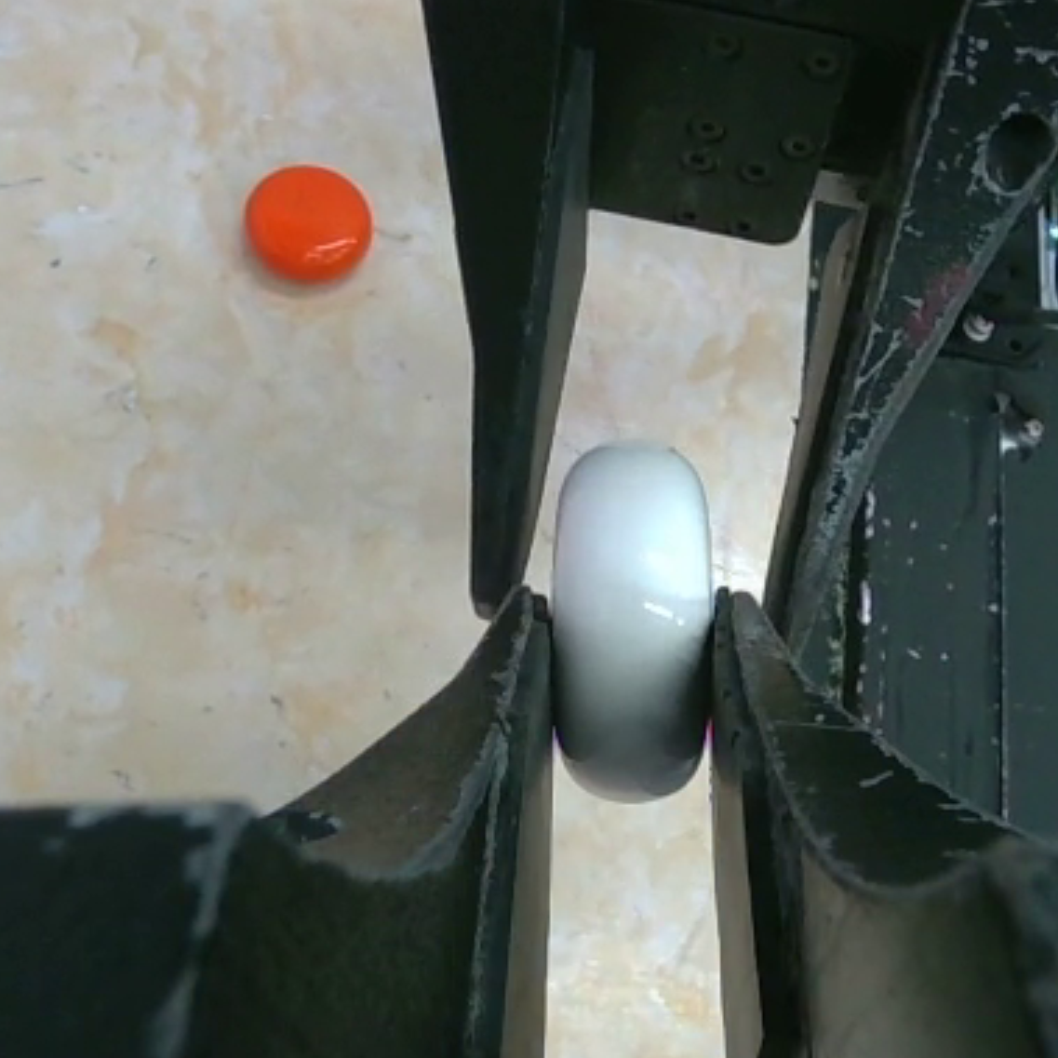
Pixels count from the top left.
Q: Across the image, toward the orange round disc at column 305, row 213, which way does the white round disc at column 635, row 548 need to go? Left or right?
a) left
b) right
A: a) left
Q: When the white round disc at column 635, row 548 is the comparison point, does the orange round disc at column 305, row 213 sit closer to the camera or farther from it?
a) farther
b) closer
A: a) farther
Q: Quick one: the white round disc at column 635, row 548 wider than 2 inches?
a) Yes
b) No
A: b) No
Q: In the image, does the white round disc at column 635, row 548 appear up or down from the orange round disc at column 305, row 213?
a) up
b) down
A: b) down
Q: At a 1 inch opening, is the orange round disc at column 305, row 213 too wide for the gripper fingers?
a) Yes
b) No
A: a) Yes
